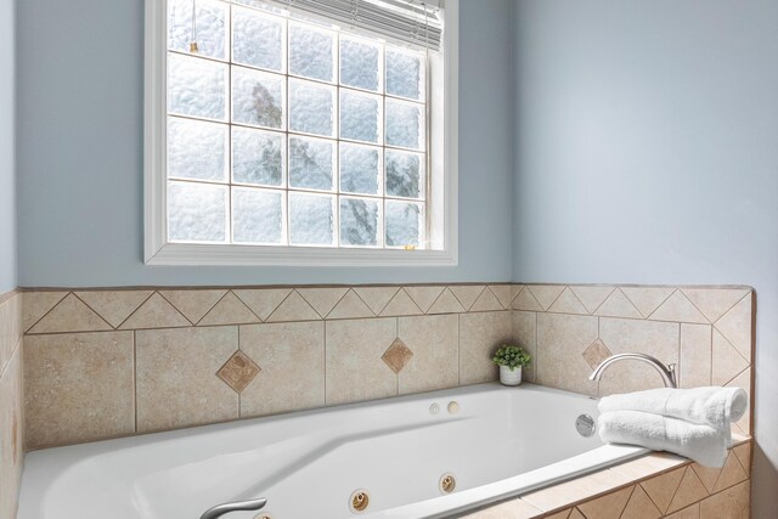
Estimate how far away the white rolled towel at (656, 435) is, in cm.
166.2
